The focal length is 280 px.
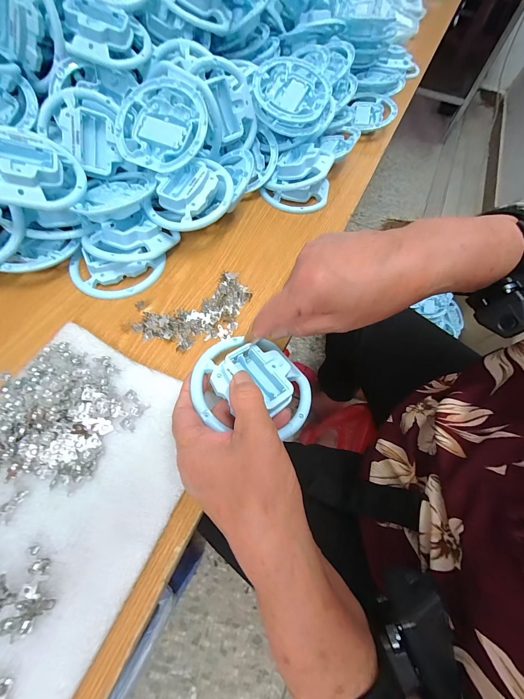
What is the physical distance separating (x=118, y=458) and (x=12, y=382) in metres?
0.124

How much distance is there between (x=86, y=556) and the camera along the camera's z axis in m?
0.200

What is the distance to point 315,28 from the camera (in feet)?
1.496

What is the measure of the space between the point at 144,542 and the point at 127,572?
0.065 ft

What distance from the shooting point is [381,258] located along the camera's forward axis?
19.3cm

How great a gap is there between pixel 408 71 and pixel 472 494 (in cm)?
81.2

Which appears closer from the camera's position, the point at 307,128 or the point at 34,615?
the point at 34,615

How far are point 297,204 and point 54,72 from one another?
0.306 m

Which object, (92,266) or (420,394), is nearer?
(92,266)

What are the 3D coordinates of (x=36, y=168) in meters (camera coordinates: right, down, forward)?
(-0.213, -0.170, 0.266)

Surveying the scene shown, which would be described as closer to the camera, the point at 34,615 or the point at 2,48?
the point at 34,615

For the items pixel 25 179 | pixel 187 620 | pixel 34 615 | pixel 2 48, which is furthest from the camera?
pixel 187 620

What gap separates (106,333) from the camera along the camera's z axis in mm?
292

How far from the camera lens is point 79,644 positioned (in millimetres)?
181

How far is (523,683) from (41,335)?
427 millimetres

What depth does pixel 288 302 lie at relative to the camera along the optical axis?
20.9 centimetres

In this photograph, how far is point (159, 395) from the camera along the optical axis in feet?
0.837

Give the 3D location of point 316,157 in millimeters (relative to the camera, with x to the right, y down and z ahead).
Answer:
(74, -259, 382)

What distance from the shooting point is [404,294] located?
197 millimetres

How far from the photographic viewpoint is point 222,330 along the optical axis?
29.6 cm

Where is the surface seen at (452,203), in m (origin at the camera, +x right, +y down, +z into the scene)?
(1.240, -0.949, 1.841)

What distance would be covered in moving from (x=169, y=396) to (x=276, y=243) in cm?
23.7

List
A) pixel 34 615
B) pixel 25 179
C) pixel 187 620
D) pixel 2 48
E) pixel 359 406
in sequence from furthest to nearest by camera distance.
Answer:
pixel 187 620, pixel 359 406, pixel 2 48, pixel 25 179, pixel 34 615
